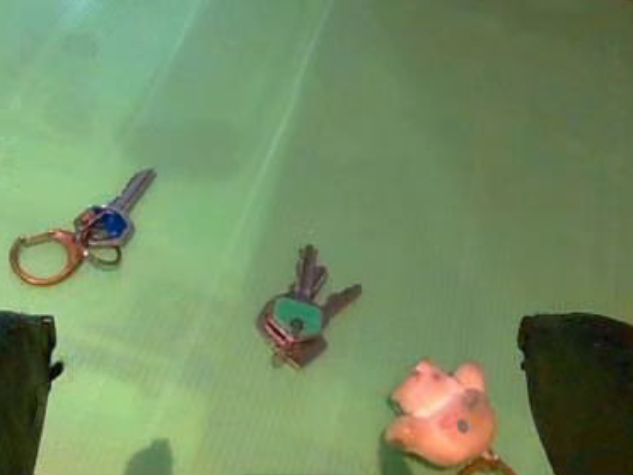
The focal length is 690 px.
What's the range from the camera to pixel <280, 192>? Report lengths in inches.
12.0 in

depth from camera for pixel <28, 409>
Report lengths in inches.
3.4 in

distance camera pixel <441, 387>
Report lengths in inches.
9.5 in

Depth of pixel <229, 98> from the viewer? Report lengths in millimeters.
333 mm

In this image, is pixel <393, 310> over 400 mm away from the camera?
no

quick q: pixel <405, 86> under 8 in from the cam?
no

